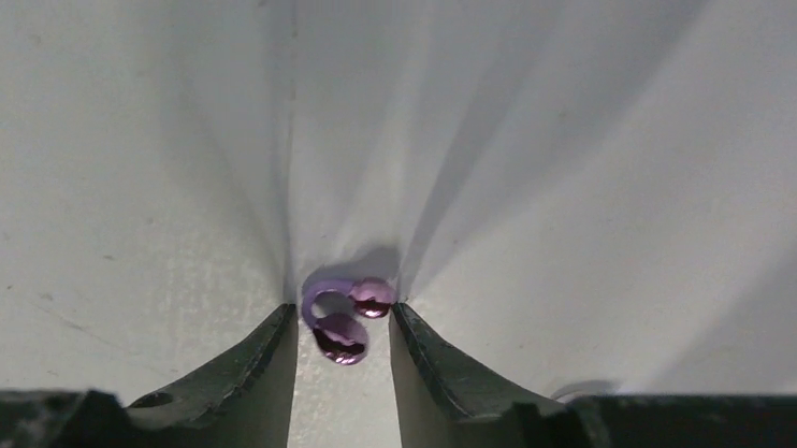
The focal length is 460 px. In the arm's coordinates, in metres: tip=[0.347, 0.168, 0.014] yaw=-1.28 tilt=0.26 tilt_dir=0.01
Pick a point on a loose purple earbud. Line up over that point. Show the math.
Loose purple earbud: at (342, 323)
Where the gripper would land: (343, 312)
Gap right in the image: about -0.001 m
Gap up in the image: about -0.002 m
Image right, in the arm's axes = (cos(yaw), sin(yaw)) = (cos(-1.28), sin(-1.28)) = (0.287, -0.958)
Image up, in the arm's axes = (-sin(yaw), cos(yaw)) = (0.958, 0.287)
Move = gap right * image right + gap up * image up = -0.001 * (0.287, -0.958) + (-0.002) * (0.958, 0.287) = (-0.002, 0.000) m
Target = tip + move = (0.347, 0.168) + (-0.002, 0.000) = (0.345, 0.168) m
Length of the move = sqrt((-0.002)^2 + 0.000^2) = 0.002 m
Lined up before moving (within 0.02 m)? 0.002 < 0.02, so yes
